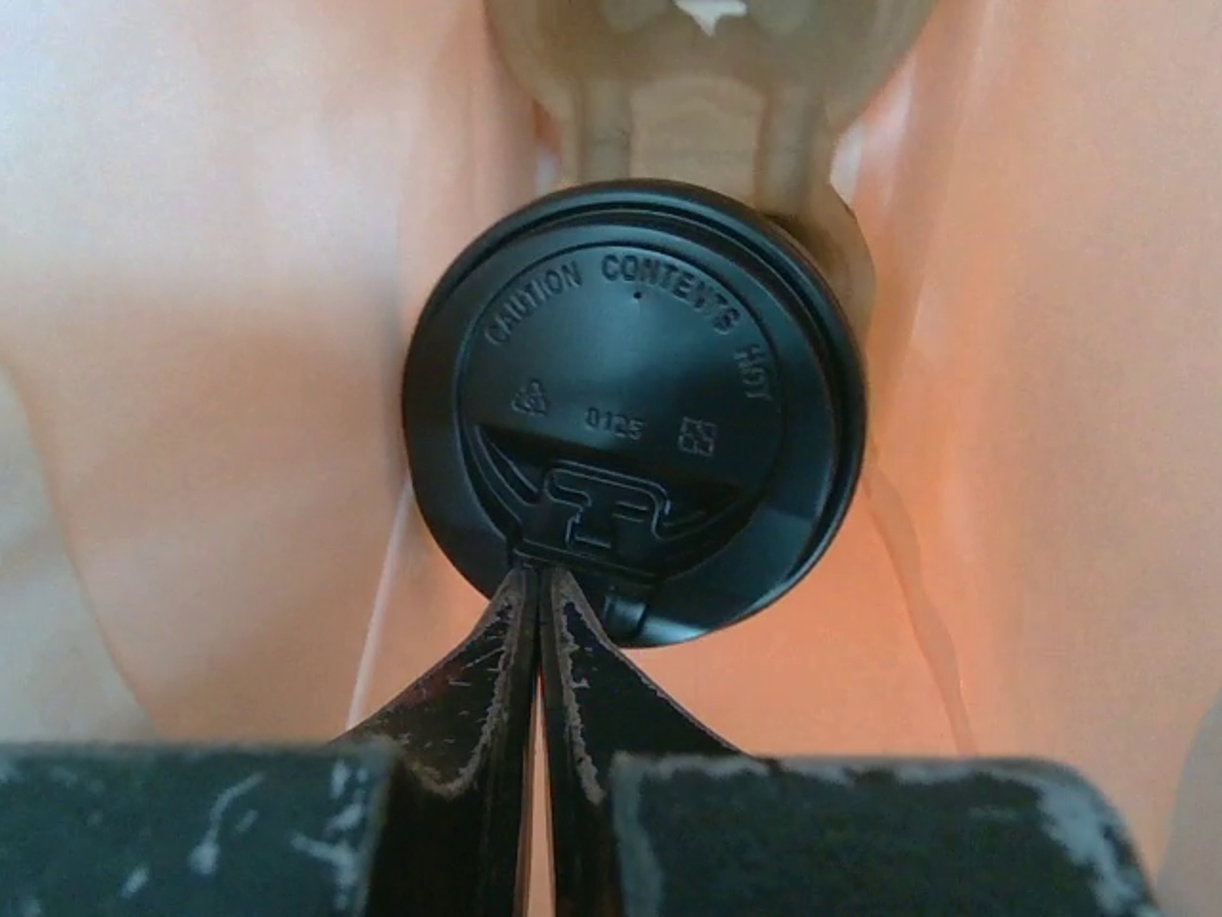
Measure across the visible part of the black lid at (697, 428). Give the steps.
Real size ≈ 7.6 cm
Edges: (419, 326), (852, 485)
Size in pixels = sqrt((852 - 419)^2 + (485 - 326)^2) = 461 px
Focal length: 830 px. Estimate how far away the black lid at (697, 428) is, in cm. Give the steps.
Depth = focal length * real size / size in pixels = 830 * 7.6 / 461 = 13.7 cm
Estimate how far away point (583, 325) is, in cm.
13.1
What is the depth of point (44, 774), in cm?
3.4
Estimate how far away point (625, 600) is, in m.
0.14
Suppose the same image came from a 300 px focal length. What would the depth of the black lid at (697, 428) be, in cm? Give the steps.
Depth = focal length * real size / size in pixels = 300 * 7.6 / 461 = 4.9 cm
